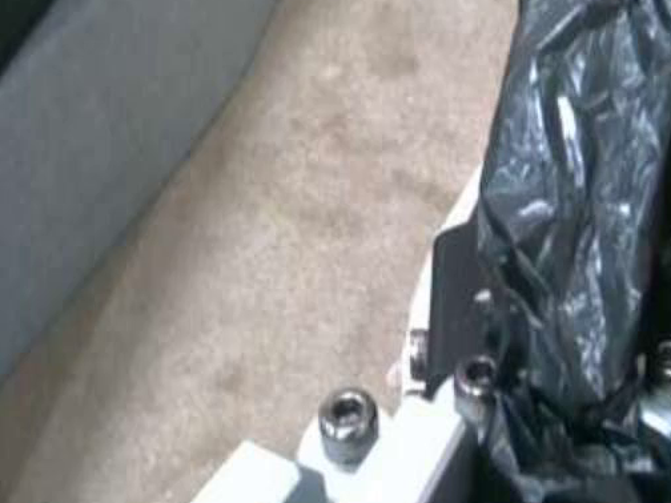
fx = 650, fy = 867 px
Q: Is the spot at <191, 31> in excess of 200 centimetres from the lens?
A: No
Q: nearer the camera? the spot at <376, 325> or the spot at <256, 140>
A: The spot at <376, 325>
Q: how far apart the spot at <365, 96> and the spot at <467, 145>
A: ~13.3 centimetres
